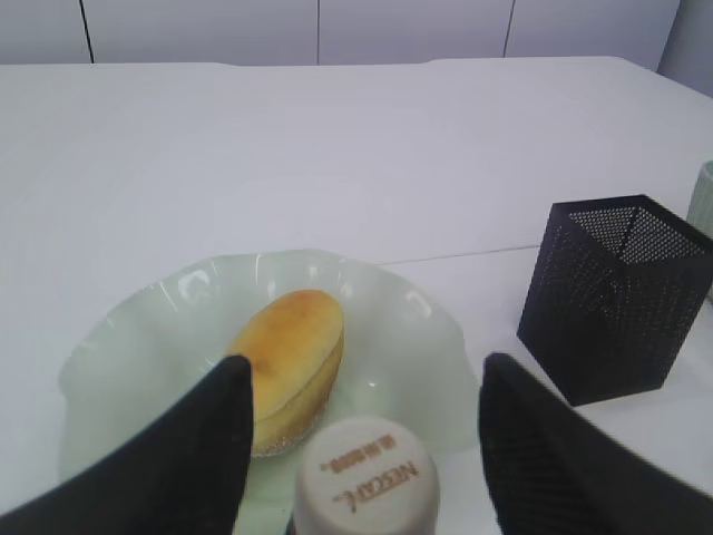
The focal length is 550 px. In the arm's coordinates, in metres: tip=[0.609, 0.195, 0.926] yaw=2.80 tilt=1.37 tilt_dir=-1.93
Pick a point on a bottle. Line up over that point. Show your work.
Bottle: pixel (368, 476)
Spot straight below the gripper: (363, 426)
Gap right in the image ~ 0.000 m
Gap up in the image ~ -0.013 m
Image right, in the arm's axes = (cos(yaw), sin(yaw)) = (cos(2.80), sin(2.80)) = (-0.942, 0.335)
Image up, in the arm's axes = (-sin(yaw), cos(yaw)) = (-0.335, -0.942)
Move = gap right * image right + gap up * image up = 0.000 * (-0.942, 0.335) + (-0.013) * (-0.335, -0.942) = (0.004, 0.012) m
New position = tip + move = (0.609, 0.195) + (0.004, 0.012) = (0.613, 0.207) m
Distance to move = sqrt(0.004**2 + 0.012**2) = 0.013 m
Already lined up (within 0.02 m)? 0.013 < 0.02, so yes
